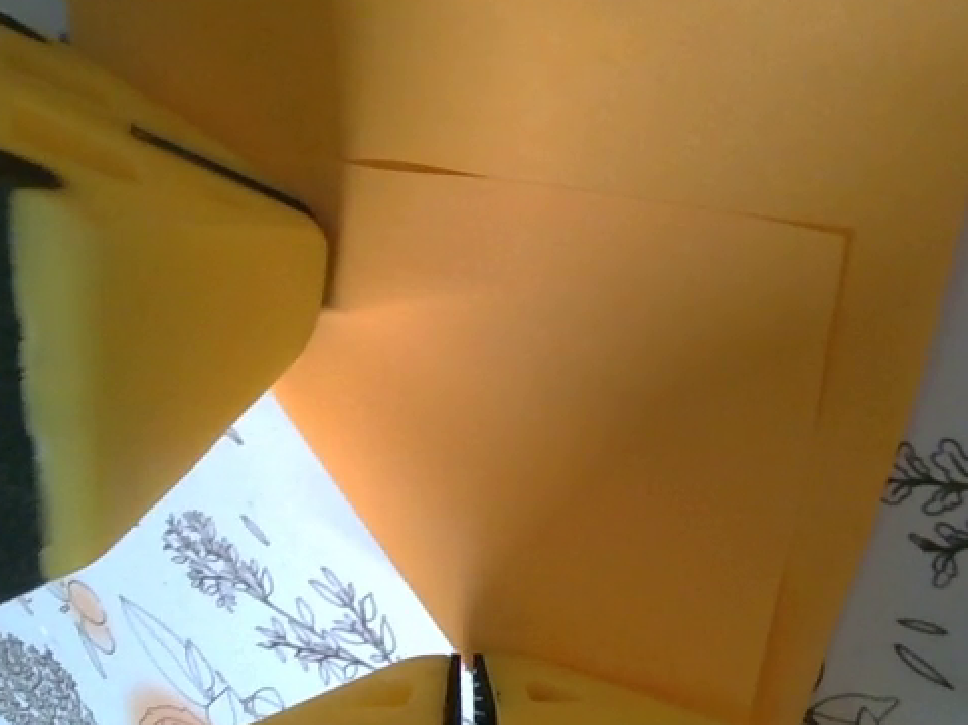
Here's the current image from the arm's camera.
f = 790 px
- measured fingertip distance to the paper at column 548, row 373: 40 millimeters
